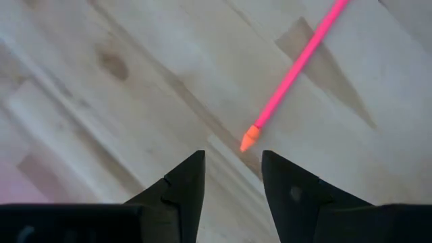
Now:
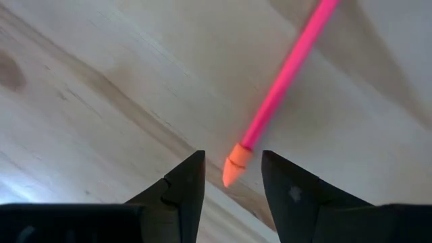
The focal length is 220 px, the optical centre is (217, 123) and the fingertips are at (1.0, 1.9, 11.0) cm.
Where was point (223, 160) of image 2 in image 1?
[242, 135]
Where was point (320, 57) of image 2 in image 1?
[306, 79]
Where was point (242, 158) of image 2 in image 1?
[255, 134]
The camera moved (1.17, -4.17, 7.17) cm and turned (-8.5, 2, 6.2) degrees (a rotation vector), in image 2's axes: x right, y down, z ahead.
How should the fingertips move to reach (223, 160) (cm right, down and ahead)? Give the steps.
Match in image 1: (242, 135)
Lens distortion: small
Corrected for the turn = (242, 135) rotated by (8.5, -2, -6.2) degrees = (234, 100)
Shift in y = 100 - 160 = -60 px
Pixels from centre = 100 - 123 = -23 px
Depth = (focal length * move down - pixels from centre * move ahead) / shift = (220 * (-4.17) - (-23) * 7.17) / (-60) = (-917.4 - (-164.91)) / (-60) = -752.49 / (-60) = 12.5 cm
Right of the camera = (x - centre x) * depth / focal length = (223 - 217) * 12.5 / 220 = 0.3 cm
Down from the camera = (y - centre y) * depth / focal length = (160 - 123) * 12.5 / 220 = 2.1 cm
From the fingertips = (right, down, depth) - fingertips = (0.3, 2.1, 12.5) - (1.0, 1.9, 11.0) = (-0.7, 0.2, 1.5) cm
Would closing now pinch that exact spot? maybe
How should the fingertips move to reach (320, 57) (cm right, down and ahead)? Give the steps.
Match in image 1: (306, 79)
Lens distortion: small
Corrected for the turn = (306, 79) rotated by (8.5, -2, -6.2) degrees = (294, 35)
Shift in x = 294 - 320 = -26 px
Pixels from centre = 294 - 217 = 77 px
Depth = (focal length * move right - pixels from centre * move ahead) / shift = (220 * 1.17 - 77 * 7.17) / (-26) = (257.4 - 552.09) / (-26) = -294.69 / (-26) = 11.3 cm
Right of the camera = (x - centre x) * depth / focal length = (320 - 217) * 11.3 / 220 = 5.3 cm
Down from the camera = (y - centre y) * depth / focal length = (57 - 123) * 11.3 / 220 = -3.4 cm
From the fingertips = (right, down, depth) - fingertips = (5.3, -3.4, 11.3) - (1.0, 1.9, 11.0) = (4.3, -5.3, 0.3) cm
Would closing now pinch that exact spot? no
